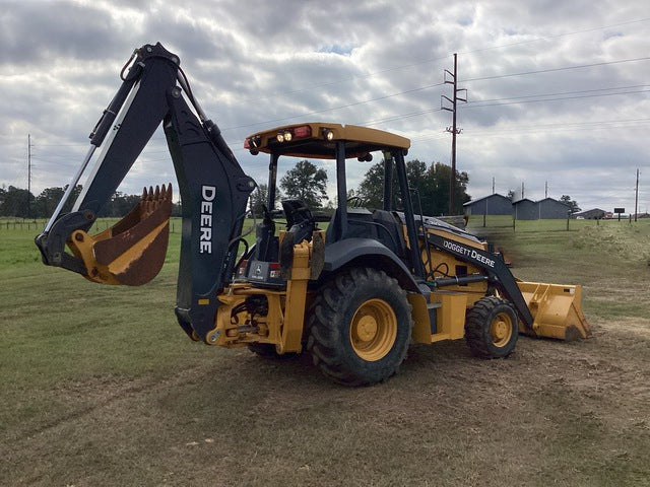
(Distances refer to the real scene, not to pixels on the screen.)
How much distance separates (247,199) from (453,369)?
303 cm

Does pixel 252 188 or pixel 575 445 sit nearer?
pixel 575 445

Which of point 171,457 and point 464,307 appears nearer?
point 171,457

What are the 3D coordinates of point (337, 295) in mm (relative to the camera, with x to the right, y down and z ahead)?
(123, 507, 5484)

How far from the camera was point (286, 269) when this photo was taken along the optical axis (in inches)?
207

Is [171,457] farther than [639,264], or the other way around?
[639,264]

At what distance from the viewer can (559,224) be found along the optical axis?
41.0 m

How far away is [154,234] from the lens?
5.02 m

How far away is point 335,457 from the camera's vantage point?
408 cm

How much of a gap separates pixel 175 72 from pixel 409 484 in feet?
12.9

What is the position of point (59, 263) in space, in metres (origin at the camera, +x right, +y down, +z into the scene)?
(-2.12, 0.16, 4.51)

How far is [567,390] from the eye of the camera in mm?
5637

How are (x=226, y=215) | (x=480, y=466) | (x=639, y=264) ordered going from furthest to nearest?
(x=639, y=264) > (x=226, y=215) > (x=480, y=466)

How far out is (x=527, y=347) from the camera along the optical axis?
7.48 m

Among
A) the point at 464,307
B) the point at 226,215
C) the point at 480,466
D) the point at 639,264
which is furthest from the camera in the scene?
the point at 639,264

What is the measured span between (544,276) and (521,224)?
2356cm

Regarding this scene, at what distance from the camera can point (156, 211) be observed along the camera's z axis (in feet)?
16.5

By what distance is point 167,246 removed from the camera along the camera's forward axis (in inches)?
201

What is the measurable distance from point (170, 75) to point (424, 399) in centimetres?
381

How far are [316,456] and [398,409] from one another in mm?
1211

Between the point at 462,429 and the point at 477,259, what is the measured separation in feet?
10.5

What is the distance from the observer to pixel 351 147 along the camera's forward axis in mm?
6488

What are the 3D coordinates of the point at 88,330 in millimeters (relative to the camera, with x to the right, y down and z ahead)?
(-3508, 1290, 8398)
